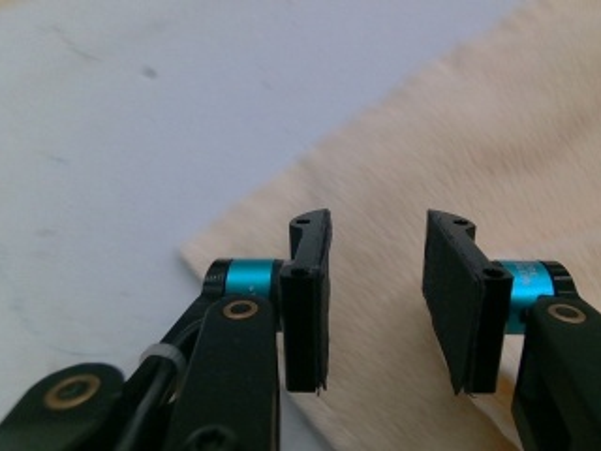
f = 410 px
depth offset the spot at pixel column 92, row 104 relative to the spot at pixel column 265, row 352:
0.137 metres
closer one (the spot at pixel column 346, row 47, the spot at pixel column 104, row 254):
the spot at pixel column 104, row 254
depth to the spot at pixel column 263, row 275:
0.086 metres
